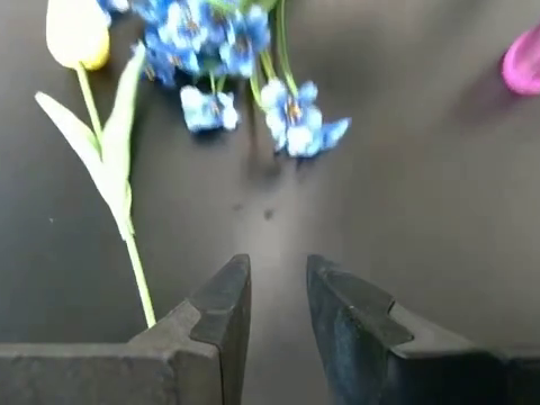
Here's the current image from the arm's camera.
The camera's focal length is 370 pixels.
If the image centre were the origin and the x-axis pointed right, would the yellow tulip located at x=78, y=29's x value be positive or negative? -> Negative
Is a leftward move in the image the correct choice for getting from the yellow tulip located at x=78, y=29 to the bloom located at x=210, y=113? -> No
To push the stem located at x=127, y=236 toward the bloom located at x=210, y=113, which side of the stem located at x=127, y=236 does my hand go on, right or left, from the camera's view? -> Left
